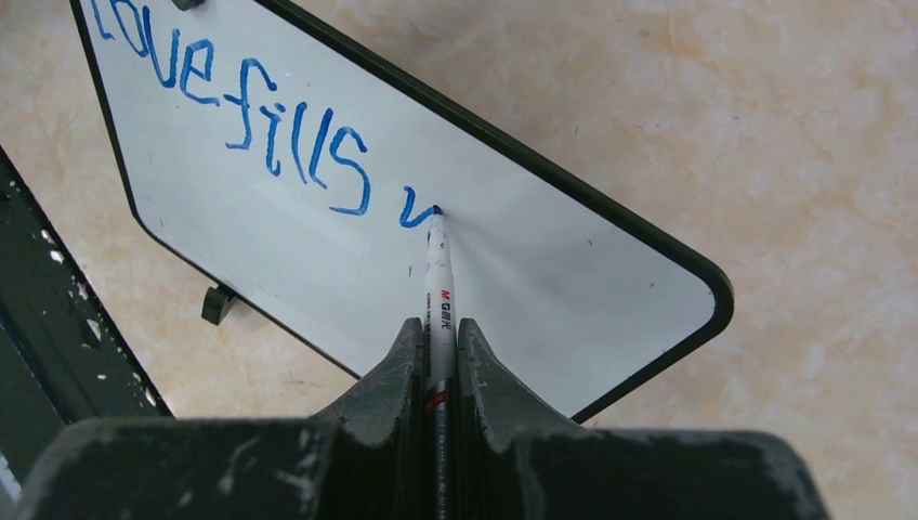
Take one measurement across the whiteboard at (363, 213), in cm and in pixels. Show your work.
Actual size ~ 29.9 cm
Edges: (84, 42), (640, 383)
Size in pixels = sqrt((640 - 84)**2 + (383 - 42)**2) = 652 px
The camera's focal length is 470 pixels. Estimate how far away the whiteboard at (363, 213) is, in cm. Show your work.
Depth = focal length * actual size / size in pixels = 470 * 29.9 / 652 = 21.6 cm
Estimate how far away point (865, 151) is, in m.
0.323
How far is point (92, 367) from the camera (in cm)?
34.3
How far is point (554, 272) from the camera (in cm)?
17.9
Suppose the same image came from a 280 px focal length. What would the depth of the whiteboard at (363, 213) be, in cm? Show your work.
Depth = focal length * actual size / size in pixels = 280 * 29.9 / 652 = 12.8 cm
